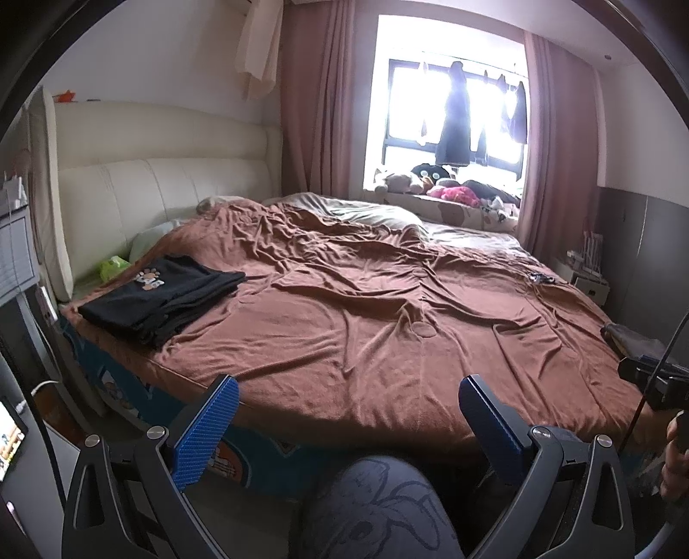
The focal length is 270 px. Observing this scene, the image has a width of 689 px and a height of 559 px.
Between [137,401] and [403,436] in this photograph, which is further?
[137,401]

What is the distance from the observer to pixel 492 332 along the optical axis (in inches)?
19.92

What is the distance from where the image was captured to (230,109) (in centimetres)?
116.8

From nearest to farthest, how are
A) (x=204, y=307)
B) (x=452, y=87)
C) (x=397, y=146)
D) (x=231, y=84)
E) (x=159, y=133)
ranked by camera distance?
(x=204, y=307)
(x=159, y=133)
(x=231, y=84)
(x=452, y=87)
(x=397, y=146)

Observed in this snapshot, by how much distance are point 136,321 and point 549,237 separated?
7.200 feet

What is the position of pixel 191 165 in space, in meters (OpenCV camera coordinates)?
(-0.702, -0.596, 0.941)

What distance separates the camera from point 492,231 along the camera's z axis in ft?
5.543

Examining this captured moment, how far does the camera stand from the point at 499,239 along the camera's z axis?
1.447 meters

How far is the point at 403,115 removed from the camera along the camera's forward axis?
208.2cm

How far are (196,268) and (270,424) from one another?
1.581 ft

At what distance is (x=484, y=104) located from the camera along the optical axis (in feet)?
5.407

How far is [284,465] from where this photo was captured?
1.140 ft

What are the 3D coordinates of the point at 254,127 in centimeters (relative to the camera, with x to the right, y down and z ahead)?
(-60.1, -111.2, 139.2)

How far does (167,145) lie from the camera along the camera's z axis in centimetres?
78.4

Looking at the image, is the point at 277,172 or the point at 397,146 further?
the point at 397,146

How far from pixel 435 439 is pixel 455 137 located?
7.553ft

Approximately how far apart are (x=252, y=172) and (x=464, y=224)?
1483mm

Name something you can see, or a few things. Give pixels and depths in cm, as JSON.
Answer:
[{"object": "cream padded headboard", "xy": [164, 194], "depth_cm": 80.0}]
